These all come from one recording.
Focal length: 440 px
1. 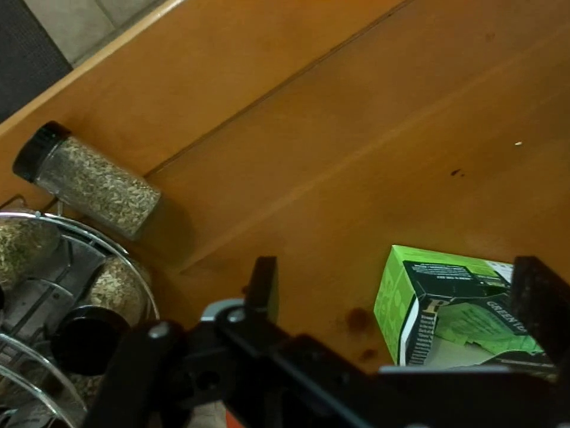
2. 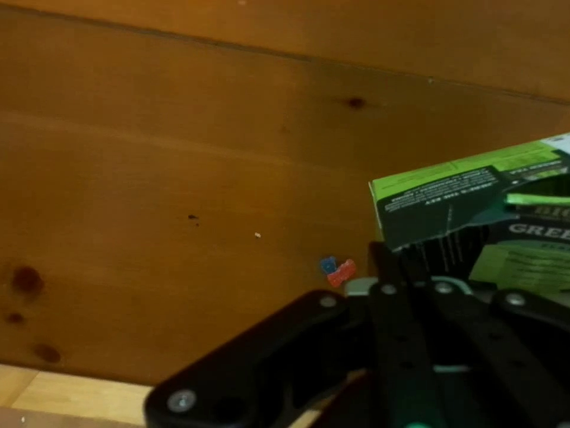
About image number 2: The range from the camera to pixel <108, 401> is 40 centimetres.
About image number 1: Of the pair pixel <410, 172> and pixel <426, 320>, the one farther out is pixel <410, 172>.
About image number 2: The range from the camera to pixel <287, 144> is 33 centimetres.
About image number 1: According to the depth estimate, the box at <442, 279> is 32 centimetres from the camera.
